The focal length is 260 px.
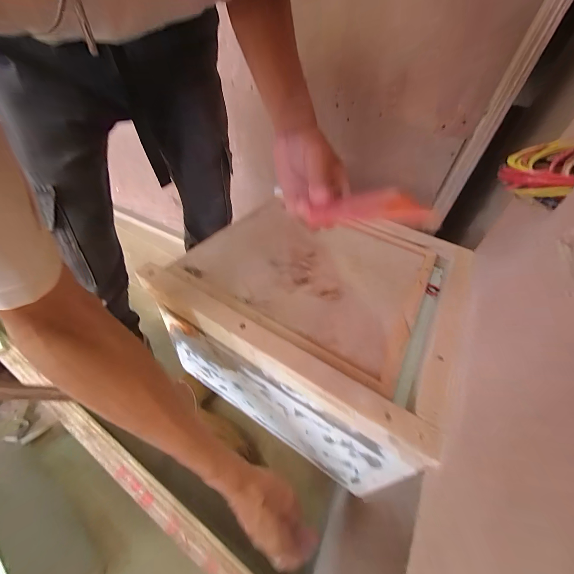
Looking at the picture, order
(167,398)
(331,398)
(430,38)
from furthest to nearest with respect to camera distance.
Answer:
(430,38) > (167,398) > (331,398)

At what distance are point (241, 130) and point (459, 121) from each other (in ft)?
1.782

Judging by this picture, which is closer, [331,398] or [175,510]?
[331,398]

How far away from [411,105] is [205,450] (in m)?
0.734

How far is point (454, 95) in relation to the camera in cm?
52.2

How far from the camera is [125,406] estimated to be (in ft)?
0.824

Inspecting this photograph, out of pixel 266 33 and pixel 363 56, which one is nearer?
pixel 266 33

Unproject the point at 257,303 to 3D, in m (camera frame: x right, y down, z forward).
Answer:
(-0.038, 0.021, 0.333)

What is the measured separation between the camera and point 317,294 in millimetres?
355

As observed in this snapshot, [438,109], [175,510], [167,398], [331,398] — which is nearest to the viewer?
[331,398]

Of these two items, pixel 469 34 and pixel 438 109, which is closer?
pixel 469 34

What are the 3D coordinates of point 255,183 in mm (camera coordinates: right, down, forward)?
(-96, -317, 788)

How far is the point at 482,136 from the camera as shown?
0.512 meters

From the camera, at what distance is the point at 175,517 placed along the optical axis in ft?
1.389

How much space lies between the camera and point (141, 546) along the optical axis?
533mm

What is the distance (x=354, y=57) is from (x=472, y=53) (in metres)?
0.226

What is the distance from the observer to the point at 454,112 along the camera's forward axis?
0.539 metres

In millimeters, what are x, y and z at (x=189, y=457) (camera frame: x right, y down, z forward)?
(-102, 180, 271)

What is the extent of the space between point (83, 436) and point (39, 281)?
0.460 metres

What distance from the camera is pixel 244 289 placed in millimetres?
351

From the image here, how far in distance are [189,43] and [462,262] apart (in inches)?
22.87

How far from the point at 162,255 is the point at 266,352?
3.736 feet

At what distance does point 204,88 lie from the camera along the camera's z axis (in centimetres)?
47.3
